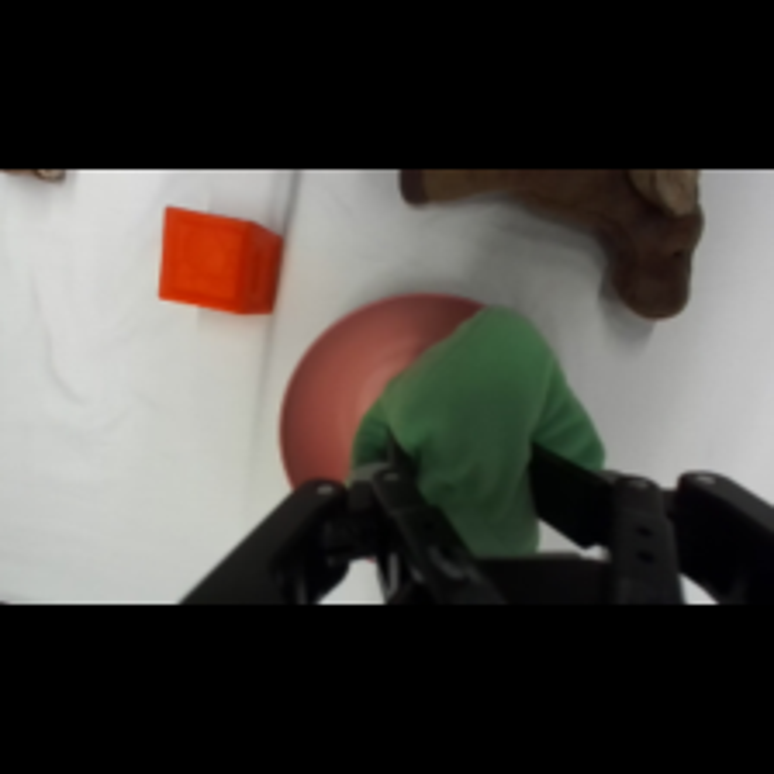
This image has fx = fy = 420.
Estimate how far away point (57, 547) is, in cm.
35.8
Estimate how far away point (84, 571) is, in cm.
36.1
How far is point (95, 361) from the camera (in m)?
0.324
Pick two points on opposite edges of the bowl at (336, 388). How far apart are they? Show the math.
Real size ≈ 13.4 cm
Edge pixels: (284, 466), (419, 295)
Size in the image = √((419 - 284)² + (466 - 295)²) = 218 px
